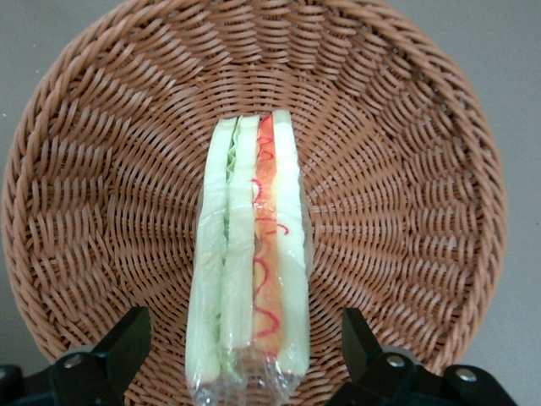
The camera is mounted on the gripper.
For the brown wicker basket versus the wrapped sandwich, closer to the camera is the wrapped sandwich.
